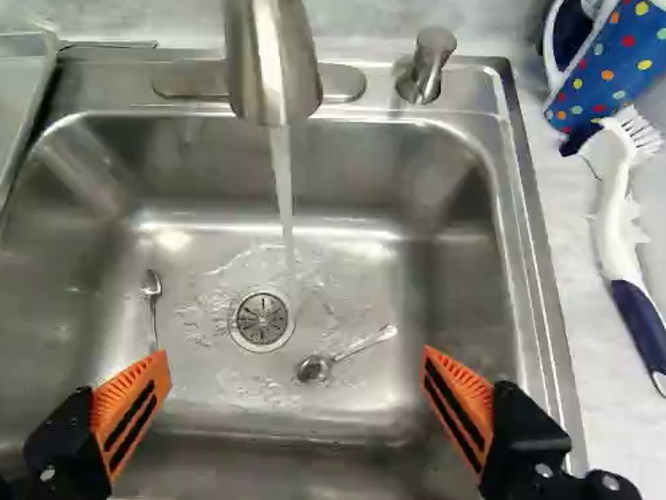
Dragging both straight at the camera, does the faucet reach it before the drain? yes
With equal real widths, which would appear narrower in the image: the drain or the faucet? the drain
